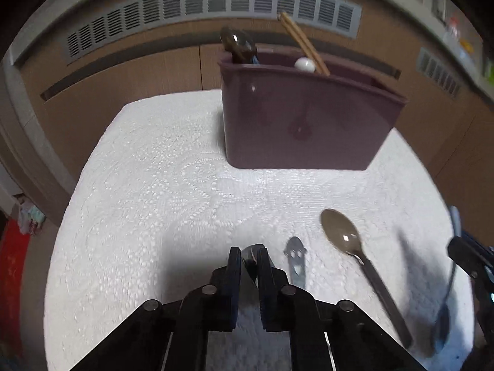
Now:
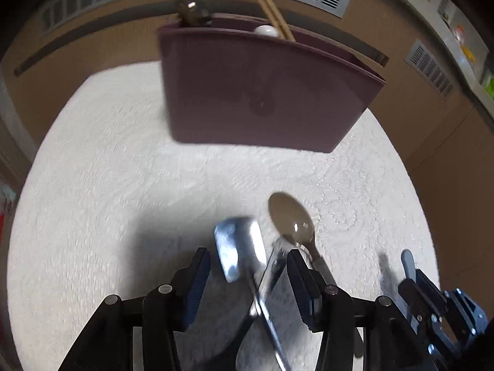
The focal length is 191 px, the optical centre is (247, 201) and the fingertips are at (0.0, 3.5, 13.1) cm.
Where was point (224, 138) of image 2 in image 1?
[275, 162]
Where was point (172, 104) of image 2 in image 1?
[229, 133]
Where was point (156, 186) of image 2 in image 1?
[223, 207]
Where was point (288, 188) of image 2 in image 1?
[337, 204]
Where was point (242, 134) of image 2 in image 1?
[291, 158]
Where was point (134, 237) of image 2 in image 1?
[205, 254]
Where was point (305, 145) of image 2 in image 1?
[344, 164]
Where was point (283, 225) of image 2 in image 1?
[335, 236]
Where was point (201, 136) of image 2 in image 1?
[256, 161]
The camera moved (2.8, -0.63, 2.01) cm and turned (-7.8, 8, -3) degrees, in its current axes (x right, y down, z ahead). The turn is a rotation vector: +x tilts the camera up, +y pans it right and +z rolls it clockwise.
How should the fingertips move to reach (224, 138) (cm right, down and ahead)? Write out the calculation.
Match in image 1: (275, 162)
Lens distortion: too large to triangulate
Estimated depth ≈ 16.0 cm
Right of the camera ≈ -2.0 cm
Down from the camera ≈ -5.5 cm
Offset = (right, down, depth) − fingertips = (-2.0, -5.5, 16.0) − (0.0, 3.5, 13.1) = (-2.0, -9.0, 2.9) cm
If I closed now, would that point be between the fingertips? no
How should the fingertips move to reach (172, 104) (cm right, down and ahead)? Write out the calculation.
Match in image 1: (229, 133)
Lens distortion: too large to triangulate
Estimated depth ≈ 12.2 cm
Right of the camera ≈ -5.6 cm
Down from the camera ≈ -7.3 cm
Offset = (right, down, depth) − fingertips = (-5.6, -7.3, 12.2) − (0.0, 3.5, 13.1) = (-5.6, -10.8, -0.9) cm
If I closed now, would that point be between the fingertips? no
